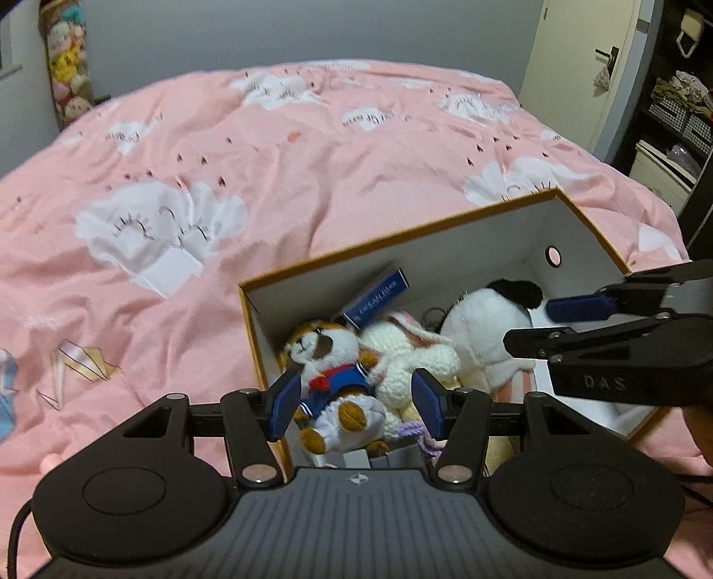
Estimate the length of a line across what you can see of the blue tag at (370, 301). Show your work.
Physical size ≈ 6.5 cm
Endpoints: (346, 324), (403, 273)
Size in the image = √((403 - 346)² + (324 - 273)²) = 76 px
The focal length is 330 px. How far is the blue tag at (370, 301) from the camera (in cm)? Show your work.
Depth = focal length × physical size / size in the image = 330 × 6.5 / 76 = 28.2 cm
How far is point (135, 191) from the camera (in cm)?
35.8
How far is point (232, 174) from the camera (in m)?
0.409
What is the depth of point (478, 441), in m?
0.073
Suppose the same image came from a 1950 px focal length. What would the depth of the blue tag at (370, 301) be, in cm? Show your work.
Depth = focal length × physical size / size in the image = 1950 × 6.5 / 76 = 166.8 cm
